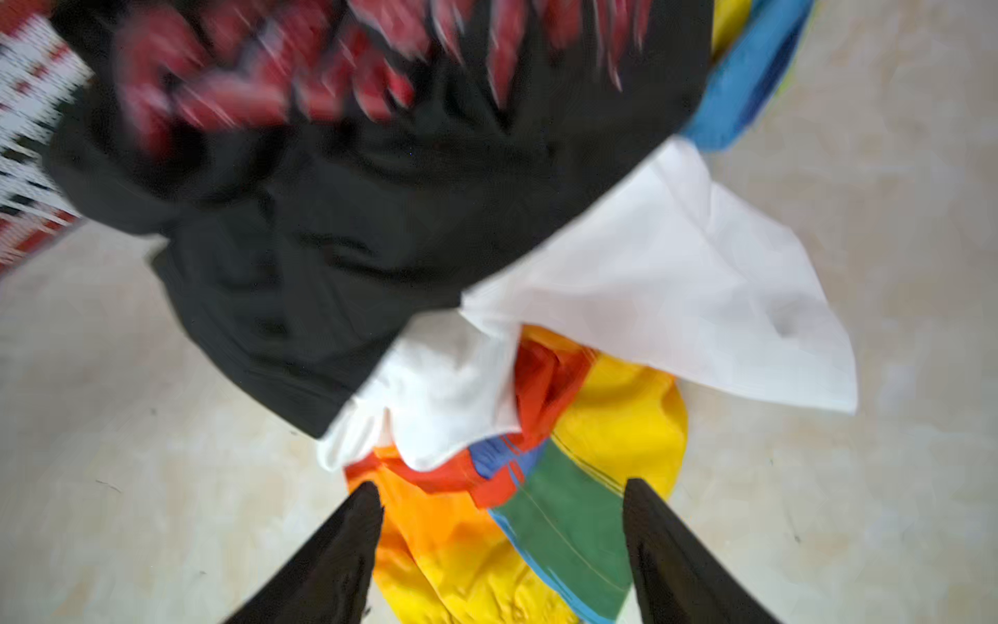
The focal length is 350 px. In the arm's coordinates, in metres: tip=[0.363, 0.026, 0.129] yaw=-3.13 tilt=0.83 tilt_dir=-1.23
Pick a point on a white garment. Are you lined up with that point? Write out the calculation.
White garment: pixel (673, 280)
Where the gripper would land if it went straight down: (562, 464)
Offset right in the image ≈ 0.060 m
Offset up in the image ≈ 0.077 m
Image right, in the arm's axes = (cos(yaw), sin(yaw)) = (cos(-3.13), sin(-3.13)) = (-1.000, -0.012)
Image up, in the arm's axes = (-sin(yaw), cos(yaw)) = (0.012, -1.000)
Move = offset right × image right + offset up × image up = 0.060 × (-1.000, -0.012) + 0.077 × (0.012, -1.000) = (-0.059, -0.078) m
New position = tip + move = (0.363, 0.026) + (-0.059, -0.078) = (0.304, -0.052) m
Distance to move = √((-0.059)² + (-0.078)²) = 0.098 m
Lined up (within 0.02 m)? 0.098 ≥ 0.02, so no
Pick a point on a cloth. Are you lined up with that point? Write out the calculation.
Cloth: pixel (618, 436)
Where the gripper would land if it went straight down: (562, 464)
Offset right in the image ≈ 0.028 m
Offset up in the image ≈ 0.013 m
Image right, in the arm's axes = (cos(yaw), sin(yaw)) = (cos(-3.13), sin(-3.13)) = (-1.000, -0.012)
Image up, in the arm's axes = (-sin(yaw), cos(yaw)) = (0.012, -1.000)
Move = offset right × image right + offset up × image up = 0.028 × (-1.000, -0.012) + 0.013 × (0.012, -1.000) = (-0.028, -0.013) m
New position = tip + move = (0.363, 0.026) + (-0.028, -0.013) = (0.335, 0.013) m
Distance to move = √((-0.028)² + (-0.013)²) = 0.031 m
Lined up (within 0.02 m)? 0.031 ≥ 0.02, so no
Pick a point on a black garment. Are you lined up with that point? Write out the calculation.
Black garment: pixel (338, 228)
Where the gripper would land if it went straight down: (562, 464)
Offset right in the image ≈ -0.049 m
Offset up in the image ≈ 0.077 m
Image right, in the arm's axes = (cos(yaw), sin(yaw)) = (cos(-3.13), sin(-3.13)) = (-1.000, -0.012)
Image up, in the arm's axes = (-sin(yaw), cos(yaw)) = (0.012, -1.000)
Move = offset right × image right + offset up × image up = -0.049 × (-1.000, -0.012) + 0.077 × (0.012, -1.000) = (0.050, -0.076) m
New position = tip + move = (0.363, 0.026) + (0.050, -0.076) = (0.413, -0.050) m
Distance to move = √(0.050² + (-0.076)²) = 0.091 m
Lined up (within 0.02 m)? 0.091 ≥ 0.02, so no
